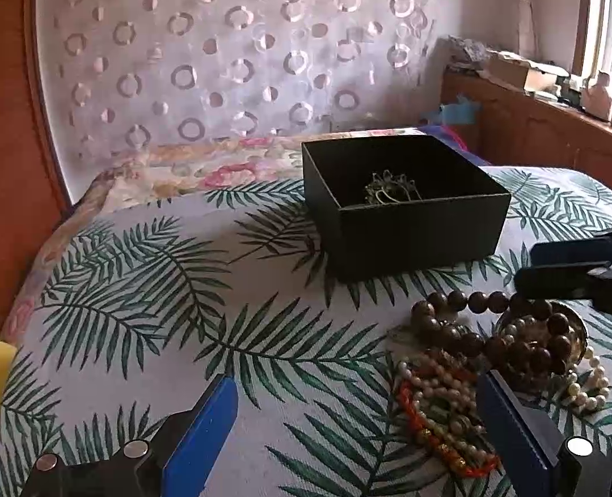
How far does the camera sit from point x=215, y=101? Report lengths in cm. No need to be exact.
184
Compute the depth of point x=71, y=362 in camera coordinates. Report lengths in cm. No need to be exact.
19
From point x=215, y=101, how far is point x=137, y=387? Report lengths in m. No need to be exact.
1.96
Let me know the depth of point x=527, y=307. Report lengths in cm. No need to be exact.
17
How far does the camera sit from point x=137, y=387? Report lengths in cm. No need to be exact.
17
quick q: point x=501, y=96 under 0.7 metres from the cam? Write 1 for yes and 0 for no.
0
